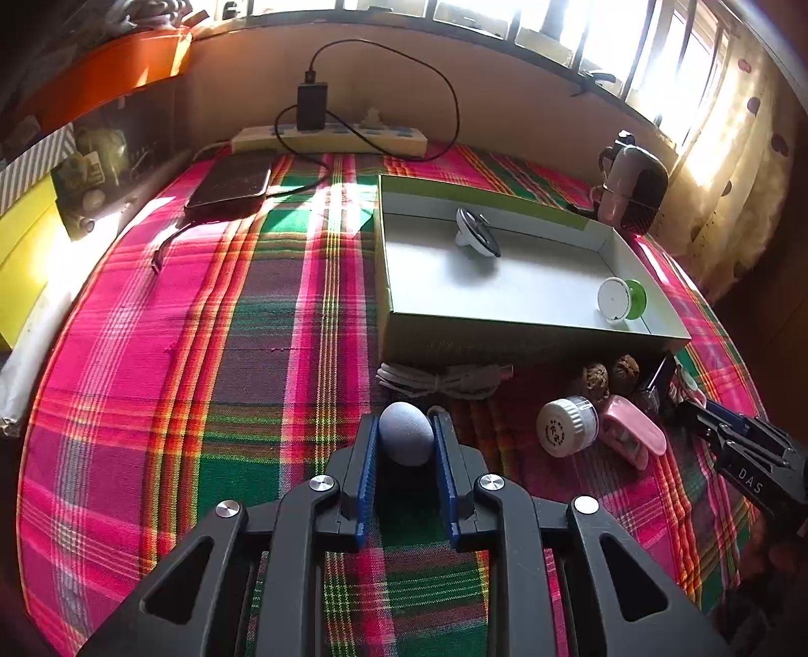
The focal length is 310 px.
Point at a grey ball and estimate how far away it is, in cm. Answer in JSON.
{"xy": [405, 429], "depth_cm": 10.7}
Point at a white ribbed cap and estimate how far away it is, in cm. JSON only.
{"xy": [565, 423], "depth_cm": 12.0}
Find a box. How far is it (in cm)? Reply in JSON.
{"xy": [450, 304], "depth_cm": 18.4}
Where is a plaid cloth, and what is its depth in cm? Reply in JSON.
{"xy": [211, 379], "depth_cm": 13.0}
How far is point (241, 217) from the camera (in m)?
0.212
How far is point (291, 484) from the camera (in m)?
0.110
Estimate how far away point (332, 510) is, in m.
0.072
